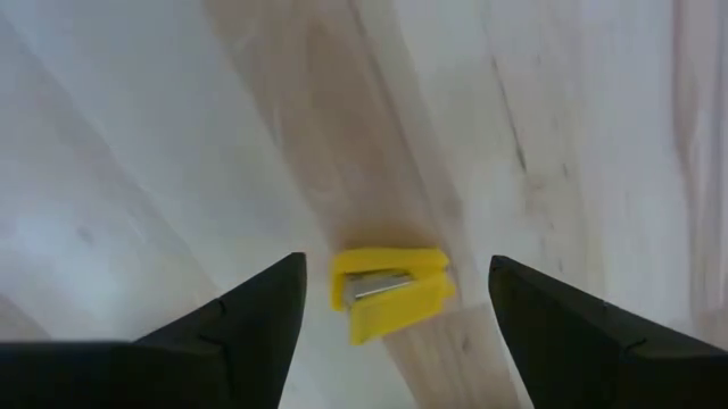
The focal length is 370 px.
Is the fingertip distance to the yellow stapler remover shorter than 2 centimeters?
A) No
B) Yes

B

